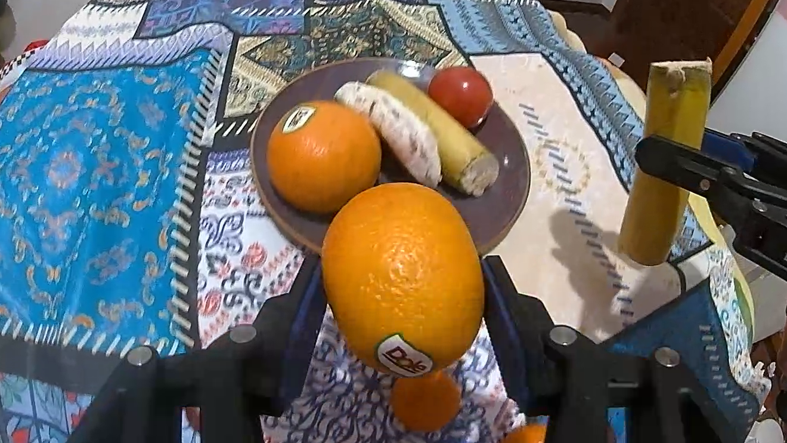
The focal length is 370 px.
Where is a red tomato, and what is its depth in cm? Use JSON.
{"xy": [459, 95], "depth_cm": 25.8}
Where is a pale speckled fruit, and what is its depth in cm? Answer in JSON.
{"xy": [399, 135], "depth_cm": 21.2}
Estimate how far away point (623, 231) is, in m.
0.17
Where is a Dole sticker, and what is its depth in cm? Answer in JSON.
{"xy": [405, 356], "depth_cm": 8.6}
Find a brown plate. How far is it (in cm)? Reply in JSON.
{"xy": [509, 198], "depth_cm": 23.5}
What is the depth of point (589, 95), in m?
0.35
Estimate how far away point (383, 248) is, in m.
0.09
